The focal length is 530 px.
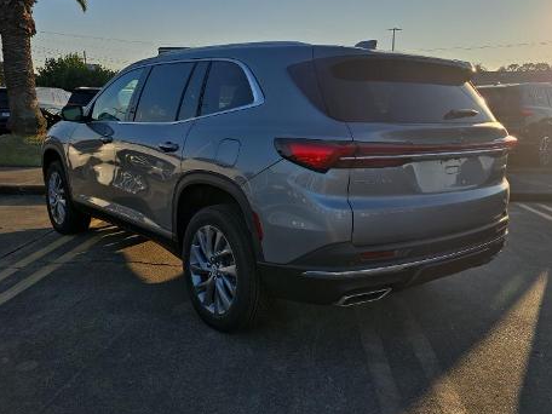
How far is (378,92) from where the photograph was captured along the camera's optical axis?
10.2 feet

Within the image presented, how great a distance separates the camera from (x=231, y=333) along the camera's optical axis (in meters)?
3.52

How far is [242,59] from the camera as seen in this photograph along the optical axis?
3.47m

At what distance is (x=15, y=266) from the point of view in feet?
16.6

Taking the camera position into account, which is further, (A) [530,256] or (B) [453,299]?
(A) [530,256]

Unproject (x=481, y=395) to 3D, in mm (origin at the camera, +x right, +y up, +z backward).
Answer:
(1108, -1015, -2805)

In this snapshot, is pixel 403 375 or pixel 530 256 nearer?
pixel 403 375

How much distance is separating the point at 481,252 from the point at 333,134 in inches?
54.7

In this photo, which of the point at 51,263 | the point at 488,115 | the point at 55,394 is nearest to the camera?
the point at 55,394

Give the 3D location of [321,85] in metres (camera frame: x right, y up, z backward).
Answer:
(0.26, 0.70, -2.99)

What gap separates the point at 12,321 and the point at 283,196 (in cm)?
230

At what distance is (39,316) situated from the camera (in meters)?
3.92

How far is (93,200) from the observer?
5113mm

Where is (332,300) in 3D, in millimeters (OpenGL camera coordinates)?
(311, -515, -2892)

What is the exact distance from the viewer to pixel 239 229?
3261mm

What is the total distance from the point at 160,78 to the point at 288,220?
2.09 metres

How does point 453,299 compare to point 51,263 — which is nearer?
point 453,299

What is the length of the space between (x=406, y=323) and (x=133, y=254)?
2896 millimetres

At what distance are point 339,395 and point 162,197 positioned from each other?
196 cm

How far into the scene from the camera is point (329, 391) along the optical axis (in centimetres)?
288

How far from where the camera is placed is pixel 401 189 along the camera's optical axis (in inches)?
114

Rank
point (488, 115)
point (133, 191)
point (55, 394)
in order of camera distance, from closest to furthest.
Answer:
point (55, 394) → point (488, 115) → point (133, 191)

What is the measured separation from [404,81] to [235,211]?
135 cm
